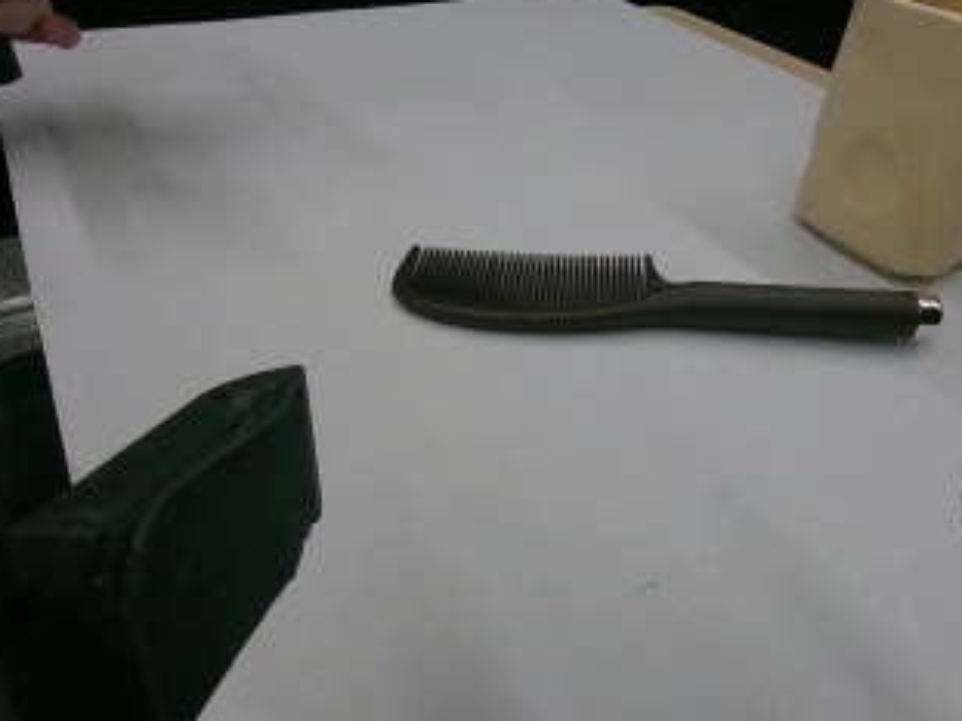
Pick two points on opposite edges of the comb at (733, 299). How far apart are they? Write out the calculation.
Actual size ≈ 21.5 cm
Opposite edges: (394, 286), (941, 308)
Apparent size = √((941 − 394)² + (308 − 286)²) = 547 px
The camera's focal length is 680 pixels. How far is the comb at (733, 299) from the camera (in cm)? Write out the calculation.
Depth = focal length × actual size ÷ apparent size = 680 × 21.5 ÷ 547 = 26.7 cm
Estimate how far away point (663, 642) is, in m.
0.17
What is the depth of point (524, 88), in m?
0.45
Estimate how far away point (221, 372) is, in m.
0.23
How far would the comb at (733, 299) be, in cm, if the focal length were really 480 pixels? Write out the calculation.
Depth = focal length × actual size ÷ apparent size = 480 × 21.5 ÷ 547 = 18.9 cm
